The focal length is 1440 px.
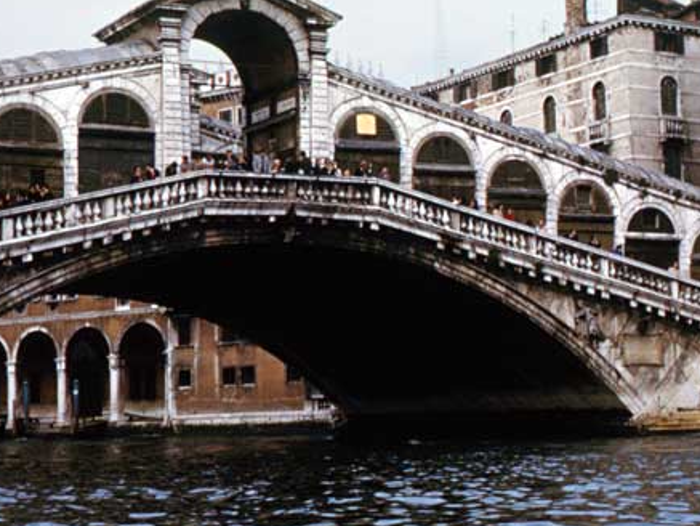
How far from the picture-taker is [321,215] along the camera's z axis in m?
26.2

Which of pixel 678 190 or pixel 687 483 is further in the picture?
pixel 678 190

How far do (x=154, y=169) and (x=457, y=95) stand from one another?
25.7 meters

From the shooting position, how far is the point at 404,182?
3177 centimetres

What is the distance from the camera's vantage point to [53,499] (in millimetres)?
17140

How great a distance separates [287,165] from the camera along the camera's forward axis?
27.7 metres

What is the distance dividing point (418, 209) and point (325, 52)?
18.0 feet

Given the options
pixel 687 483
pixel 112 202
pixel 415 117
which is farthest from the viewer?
pixel 415 117

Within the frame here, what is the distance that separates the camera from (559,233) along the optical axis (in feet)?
111

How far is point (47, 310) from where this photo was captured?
50.5 meters

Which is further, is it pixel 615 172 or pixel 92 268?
pixel 615 172

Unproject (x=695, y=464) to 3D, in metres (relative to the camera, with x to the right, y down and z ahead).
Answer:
(4.59, 2.67, 19.14)

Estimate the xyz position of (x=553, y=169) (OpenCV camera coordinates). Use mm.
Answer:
(4770, -2199, 33754)

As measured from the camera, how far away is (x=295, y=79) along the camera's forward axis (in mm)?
31010

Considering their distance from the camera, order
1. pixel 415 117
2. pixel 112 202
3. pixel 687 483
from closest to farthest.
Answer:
pixel 687 483 → pixel 112 202 → pixel 415 117

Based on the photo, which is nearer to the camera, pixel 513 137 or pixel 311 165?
pixel 311 165

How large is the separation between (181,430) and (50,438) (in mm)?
4150

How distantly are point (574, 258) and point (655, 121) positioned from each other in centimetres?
1596

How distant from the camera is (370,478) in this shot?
19.2 metres

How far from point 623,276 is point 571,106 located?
17.5 m

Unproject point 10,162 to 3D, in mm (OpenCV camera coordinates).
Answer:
(-6510, -1921, 27667)

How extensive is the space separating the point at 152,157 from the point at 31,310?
75.3 ft

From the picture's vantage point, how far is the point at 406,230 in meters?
26.8
